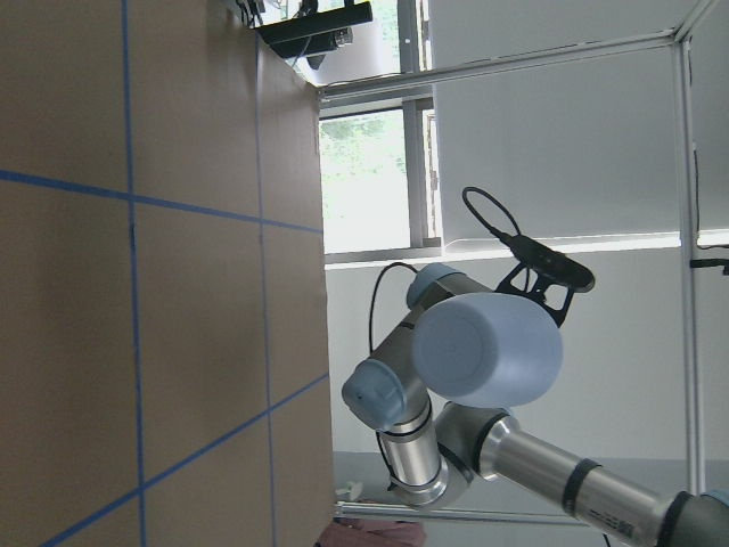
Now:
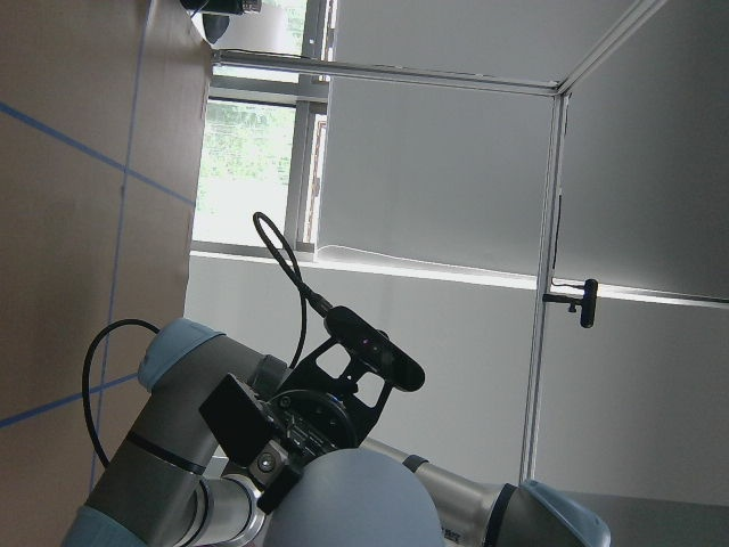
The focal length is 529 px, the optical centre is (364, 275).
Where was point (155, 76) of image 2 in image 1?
[270, 131]
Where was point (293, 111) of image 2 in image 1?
[400, 112]
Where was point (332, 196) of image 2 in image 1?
[450, 190]
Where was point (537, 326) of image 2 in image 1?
[687, 298]
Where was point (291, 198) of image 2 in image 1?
[411, 196]
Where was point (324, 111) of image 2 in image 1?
[430, 106]
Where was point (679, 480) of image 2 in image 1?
out of view
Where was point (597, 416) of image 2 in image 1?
out of view
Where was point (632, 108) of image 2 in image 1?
out of view
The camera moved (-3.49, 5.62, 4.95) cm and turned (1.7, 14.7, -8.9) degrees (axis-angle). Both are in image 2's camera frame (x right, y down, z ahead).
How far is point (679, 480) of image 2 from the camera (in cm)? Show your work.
In image 1: out of view, so can't triangulate
Estimated depth ≈ 249.9 cm
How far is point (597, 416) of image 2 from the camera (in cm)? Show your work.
In image 1: out of view, so can't triangulate
Estimated depth ≈ 248.7 cm
